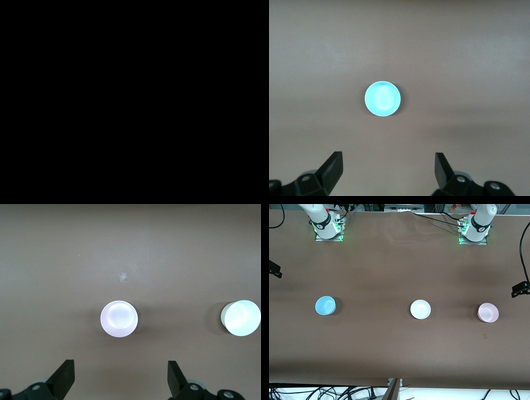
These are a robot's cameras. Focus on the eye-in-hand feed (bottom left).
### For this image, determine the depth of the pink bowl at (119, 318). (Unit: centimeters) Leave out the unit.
55

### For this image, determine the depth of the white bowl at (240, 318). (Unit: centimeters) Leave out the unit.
54

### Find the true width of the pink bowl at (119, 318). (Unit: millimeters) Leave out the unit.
124

